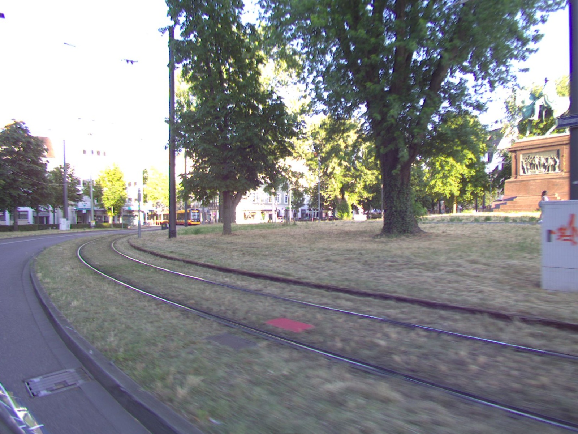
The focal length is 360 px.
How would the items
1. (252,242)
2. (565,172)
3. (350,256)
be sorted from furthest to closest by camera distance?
(565,172) → (252,242) → (350,256)

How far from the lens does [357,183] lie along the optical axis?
6086 centimetres

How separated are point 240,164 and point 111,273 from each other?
30.3ft

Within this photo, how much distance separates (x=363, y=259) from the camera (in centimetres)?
836

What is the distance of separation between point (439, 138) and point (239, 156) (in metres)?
9.45

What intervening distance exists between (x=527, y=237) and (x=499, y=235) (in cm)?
103

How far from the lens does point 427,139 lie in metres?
11.5

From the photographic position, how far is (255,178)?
1992cm

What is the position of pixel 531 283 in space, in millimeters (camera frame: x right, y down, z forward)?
(3878, 1029, 5733)

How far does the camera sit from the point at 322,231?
18963 millimetres

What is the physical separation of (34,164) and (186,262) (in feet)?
131

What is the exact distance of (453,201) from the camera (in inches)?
2106

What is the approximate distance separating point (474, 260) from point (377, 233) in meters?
9.32

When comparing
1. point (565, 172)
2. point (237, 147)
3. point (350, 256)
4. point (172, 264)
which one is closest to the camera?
point (350, 256)

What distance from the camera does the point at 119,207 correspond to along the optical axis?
59851mm

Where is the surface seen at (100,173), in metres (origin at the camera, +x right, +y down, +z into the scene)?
(-31.00, -7.05, 59.61)

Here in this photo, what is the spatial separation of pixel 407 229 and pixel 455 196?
41.6 metres

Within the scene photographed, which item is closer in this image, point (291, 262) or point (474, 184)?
point (291, 262)

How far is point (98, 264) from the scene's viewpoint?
11.6m

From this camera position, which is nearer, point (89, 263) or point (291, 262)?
point (291, 262)

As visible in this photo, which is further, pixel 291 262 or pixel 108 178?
pixel 108 178

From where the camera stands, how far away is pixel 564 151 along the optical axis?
89.6ft

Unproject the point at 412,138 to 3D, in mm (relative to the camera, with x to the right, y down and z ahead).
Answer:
(4140, -2561, 12075)
